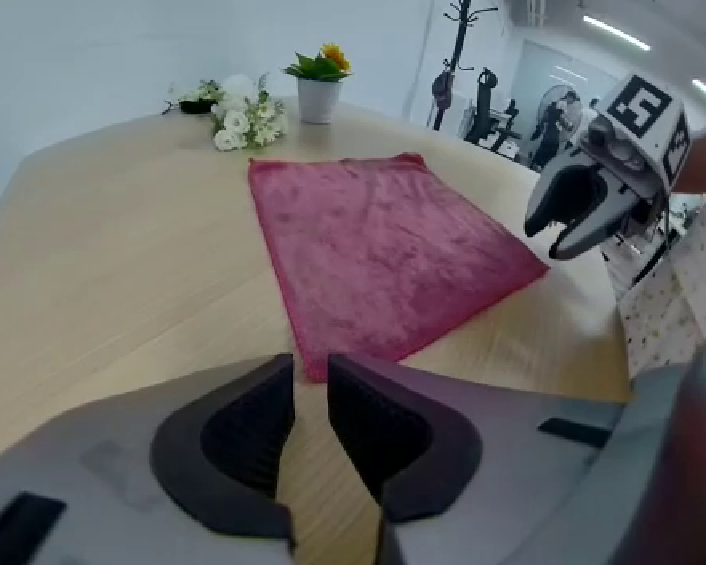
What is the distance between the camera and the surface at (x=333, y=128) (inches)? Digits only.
18.1
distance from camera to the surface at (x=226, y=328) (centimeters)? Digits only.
13.6
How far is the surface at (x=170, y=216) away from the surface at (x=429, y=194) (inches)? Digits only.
12.3
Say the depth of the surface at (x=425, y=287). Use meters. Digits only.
0.195
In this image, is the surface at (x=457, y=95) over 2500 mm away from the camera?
No
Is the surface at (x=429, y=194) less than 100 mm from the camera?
No
